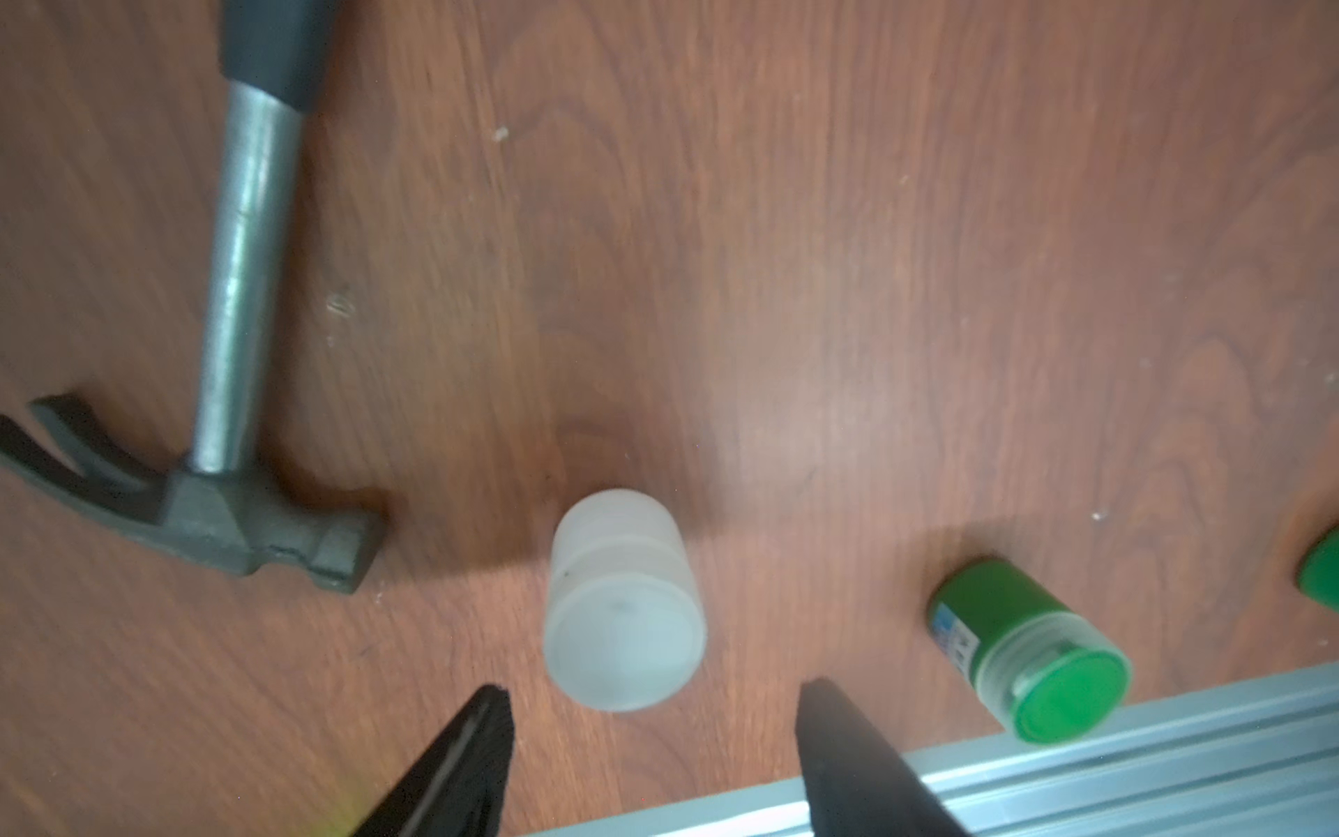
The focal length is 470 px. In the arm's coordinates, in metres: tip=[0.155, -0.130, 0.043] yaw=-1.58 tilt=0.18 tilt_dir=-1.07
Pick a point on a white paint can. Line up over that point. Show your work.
White paint can: at (623, 616)
Spot straight below the gripper: (660, 692)
Error right in the picture ≈ -0.007 m
Error up in the picture ≈ 0.018 m
Picture right, in the arm's axes = (cos(yaw), sin(yaw)) = (cos(-1.58), sin(-1.58)) = (-0.009, -1.000)
Picture up, in the arm's axes = (-sin(yaw), cos(yaw)) = (1.000, -0.009)
Move = error right × picture right + error up × picture up = -0.007 × (-0.009, -1.000) + 0.018 × (1.000, -0.009) = (0.018, 0.007) m
Goal = tip + move = (0.155, -0.130) + (0.018, 0.007) = (0.173, -0.123) m
Length of the move = √(0.018² + 0.007²) = 0.019 m
Lined up already (within 0.02 m)? 0.019 < 0.02, so yes
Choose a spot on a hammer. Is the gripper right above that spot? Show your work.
Hammer: at (239, 290)
Spot straight below the gripper: (660, 692)
Error right in the picture ≈ -0.069 m
Error up in the picture ≈ 0.073 m
Picture right, in the arm's axes = (cos(yaw), sin(yaw)) = (cos(-1.58), sin(-1.58)) = (-0.009, -1.000)
Picture up, in the arm's axes = (-sin(yaw), cos(yaw)) = (1.000, -0.009)
Move = error right × picture right + error up × picture up = -0.069 × (-0.009, -1.000) + 0.073 × (1.000, -0.009) = (0.074, 0.068) m
Goal = tip + move = (0.155, -0.130) + (0.074, 0.068) = (0.229, -0.062) m
Length of the move = √(0.074² + 0.068²) = 0.100 m
Lined up (within 0.02 m)? 0.100 ≥ 0.02, so no
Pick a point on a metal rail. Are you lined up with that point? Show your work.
Metal rail: at (1116, 766)
Spot straight below the gripper: (660, 692)
Error right in the picture ≈ 0.195 m
Error up in the picture ≈ -0.111 m
Picture right, in the arm's axes = (cos(yaw), sin(yaw)) = (cos(-1.58), sin(-1.58)) = (-0.009, -1.000)
Picture up, in the arm's axes = (-sin(yaw), cos(yaw)) = (1.000, -0.009)
Move = error right × picture right + error up × picture up = 0.195 × (-0.009, -1.000) + (-0.111) × (1.000, -0.009) = (-0.113, -0.194) m
Goal = tip + move = (0.155, -0.130) + (-0.113, -0.194) = (0.042, -0.324) m
Length of the move = √((-0.113)² + (-0.194)²) = 0.225 m
Lined up (within 0.02 m)? 0.225 ≥ 0.02, so no
